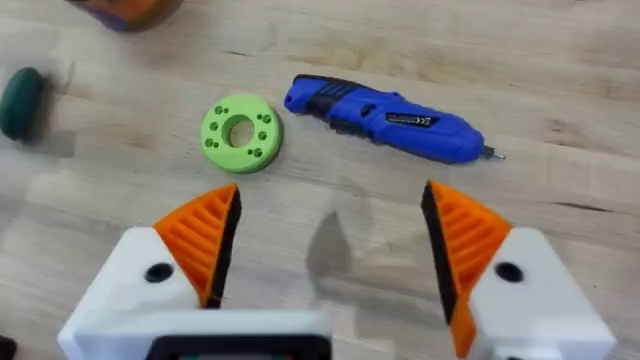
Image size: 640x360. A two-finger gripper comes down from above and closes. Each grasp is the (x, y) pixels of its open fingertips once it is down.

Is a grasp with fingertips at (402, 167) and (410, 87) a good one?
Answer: Yes

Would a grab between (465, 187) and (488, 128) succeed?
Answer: No

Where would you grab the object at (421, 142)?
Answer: [[370, 152], [391, 86]]

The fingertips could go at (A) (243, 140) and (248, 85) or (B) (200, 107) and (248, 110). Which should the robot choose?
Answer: A

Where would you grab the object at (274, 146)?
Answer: [[213, 172], [242, 138]]

